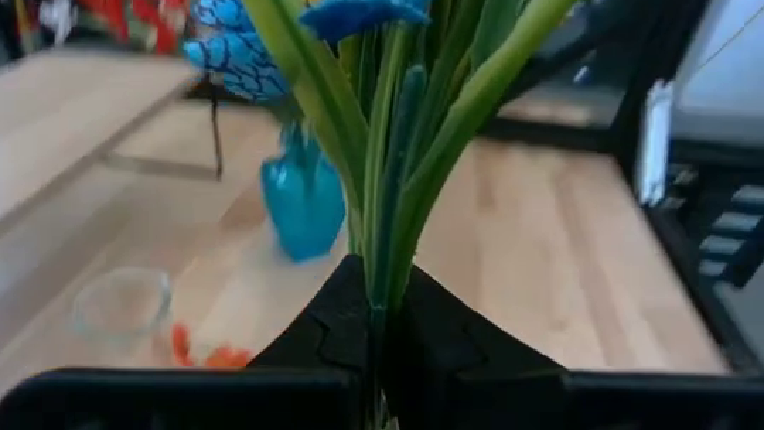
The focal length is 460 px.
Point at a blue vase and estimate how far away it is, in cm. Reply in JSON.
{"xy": [300, 178], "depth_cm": 40.2}
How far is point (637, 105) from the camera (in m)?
0.616
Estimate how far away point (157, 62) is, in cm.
51.2
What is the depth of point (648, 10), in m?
0.568
